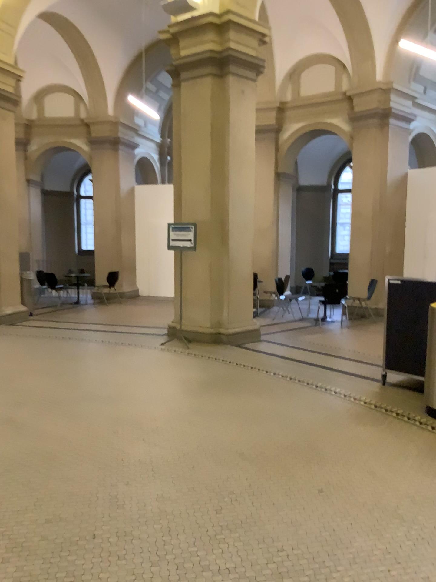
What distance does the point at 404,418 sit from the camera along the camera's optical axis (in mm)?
4219

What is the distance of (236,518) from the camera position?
2.71 metres

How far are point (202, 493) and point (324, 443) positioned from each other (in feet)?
3.84

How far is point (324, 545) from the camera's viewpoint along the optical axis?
2492mm

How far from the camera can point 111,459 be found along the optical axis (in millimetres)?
3408

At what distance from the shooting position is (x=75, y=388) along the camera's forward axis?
493 centimetres

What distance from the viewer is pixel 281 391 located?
195 inches

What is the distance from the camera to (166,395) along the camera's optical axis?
15.7 ft

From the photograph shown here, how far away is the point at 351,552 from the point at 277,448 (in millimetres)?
1206

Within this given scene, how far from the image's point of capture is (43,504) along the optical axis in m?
2.83

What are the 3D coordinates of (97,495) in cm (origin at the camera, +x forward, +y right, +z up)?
(293, -73, -124)

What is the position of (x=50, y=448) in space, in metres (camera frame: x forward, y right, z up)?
(3.58, -1.24, -1.16)

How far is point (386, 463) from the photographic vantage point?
337cm

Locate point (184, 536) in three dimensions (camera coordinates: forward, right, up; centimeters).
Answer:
(255, -18, -129)
